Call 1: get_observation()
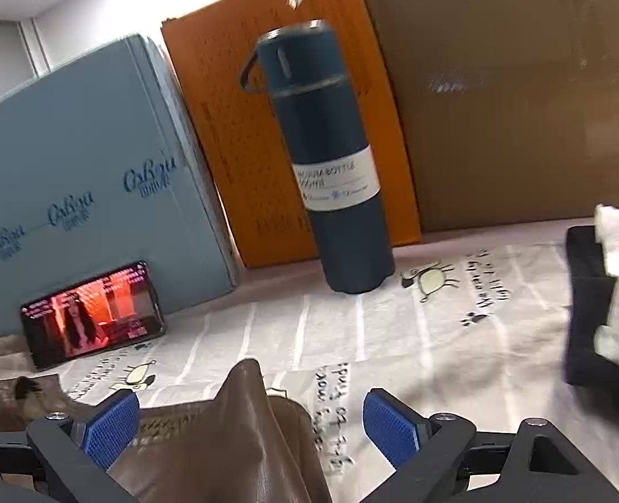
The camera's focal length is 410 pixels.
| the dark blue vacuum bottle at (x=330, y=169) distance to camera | 32.0 centimeters |
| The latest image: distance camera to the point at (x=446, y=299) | 30.7 centimeters |
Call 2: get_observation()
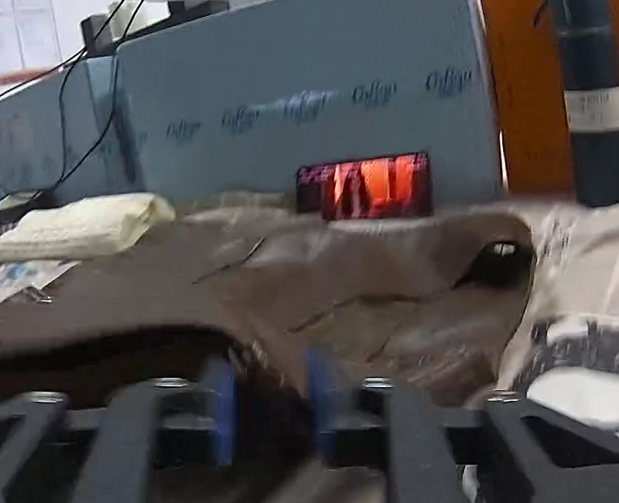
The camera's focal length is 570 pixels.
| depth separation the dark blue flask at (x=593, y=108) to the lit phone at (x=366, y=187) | 14.4 centimeters |
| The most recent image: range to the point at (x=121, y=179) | 81.7 centimeters |
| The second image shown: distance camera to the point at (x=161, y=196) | 75.9 centimeters |
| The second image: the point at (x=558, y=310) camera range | 32.1 centimeters |
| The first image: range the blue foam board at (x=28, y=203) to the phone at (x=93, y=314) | 13.0 centimeters |
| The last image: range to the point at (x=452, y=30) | 57.6 centimeters |
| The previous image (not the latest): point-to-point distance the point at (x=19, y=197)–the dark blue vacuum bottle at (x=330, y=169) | 29.2 centimeters |
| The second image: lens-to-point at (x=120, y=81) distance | 78.7 centimeters |
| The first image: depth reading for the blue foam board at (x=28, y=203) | 33.3 centimeters |
